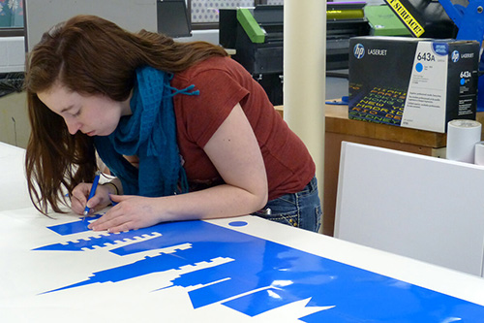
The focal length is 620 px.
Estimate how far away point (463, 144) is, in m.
1.804
